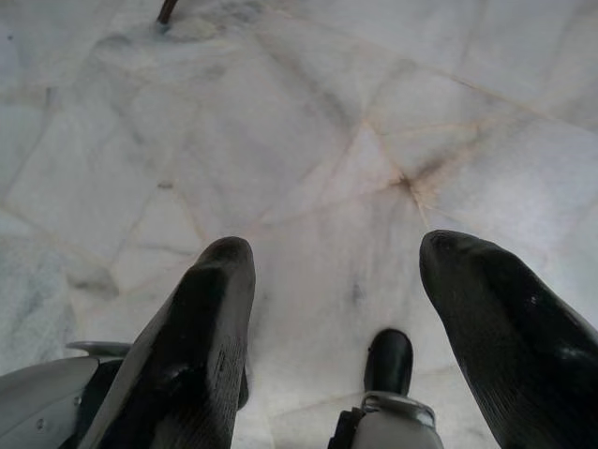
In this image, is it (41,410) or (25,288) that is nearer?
(41,410)

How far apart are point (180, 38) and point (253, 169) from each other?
366 millimetres

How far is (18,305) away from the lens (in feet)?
2.553

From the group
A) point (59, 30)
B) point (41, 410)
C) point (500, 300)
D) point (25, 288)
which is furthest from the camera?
point (59, 30)

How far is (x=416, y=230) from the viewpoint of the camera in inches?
26.08

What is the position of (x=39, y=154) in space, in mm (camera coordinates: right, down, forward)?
(-581, -157, 849)

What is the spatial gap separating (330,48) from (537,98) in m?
0.397

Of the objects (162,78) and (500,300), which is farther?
(162,78)

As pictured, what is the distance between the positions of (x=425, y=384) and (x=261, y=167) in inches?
18.69

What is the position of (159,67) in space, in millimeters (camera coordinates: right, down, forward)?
(-306, -344, 831)

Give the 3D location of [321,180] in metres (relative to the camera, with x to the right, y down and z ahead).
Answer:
(0.043, -0.081, 0.708)

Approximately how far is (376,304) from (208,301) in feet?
2.018

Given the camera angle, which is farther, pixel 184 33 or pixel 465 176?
pixel 184 33

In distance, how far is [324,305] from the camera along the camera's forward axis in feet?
2.183

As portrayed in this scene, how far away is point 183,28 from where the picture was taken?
840 millimetres

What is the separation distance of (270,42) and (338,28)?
146mm

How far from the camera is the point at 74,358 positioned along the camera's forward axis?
0.343 metres

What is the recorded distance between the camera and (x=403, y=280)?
650mm

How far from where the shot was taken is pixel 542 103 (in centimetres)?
66.7

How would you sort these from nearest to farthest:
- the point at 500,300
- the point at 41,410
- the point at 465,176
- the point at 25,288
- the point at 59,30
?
the point at 500,300 < the point at 41,410 < the point at 465,176 < the point at 25,288 < the point at 59,30

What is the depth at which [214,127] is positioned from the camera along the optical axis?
0.776 m

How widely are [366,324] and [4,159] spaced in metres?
0.874

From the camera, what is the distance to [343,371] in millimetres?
640
